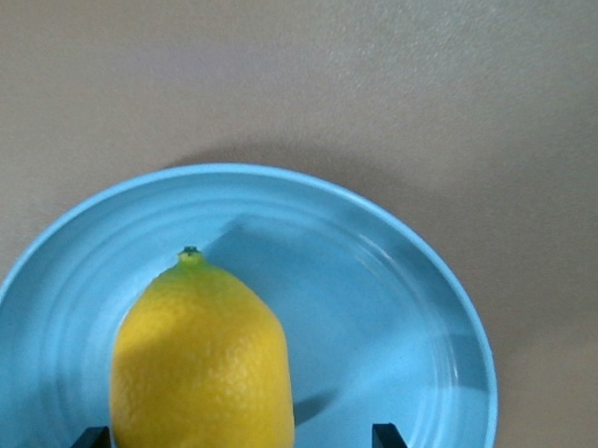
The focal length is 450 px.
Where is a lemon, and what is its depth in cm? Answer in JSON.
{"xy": [201, 390], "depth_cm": 12.3}
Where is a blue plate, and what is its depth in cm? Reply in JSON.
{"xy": [385, 314], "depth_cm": 17.2}
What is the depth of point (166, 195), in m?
0.154
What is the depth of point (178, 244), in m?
0.168
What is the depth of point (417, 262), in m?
0.155
